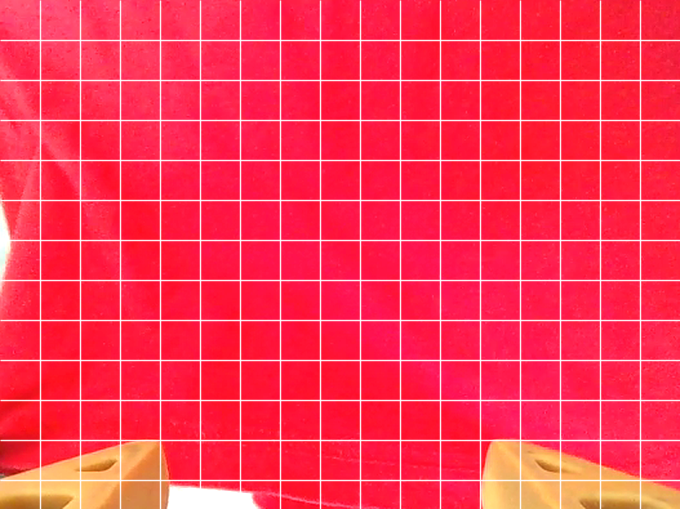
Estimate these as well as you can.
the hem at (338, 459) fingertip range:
0.110 m
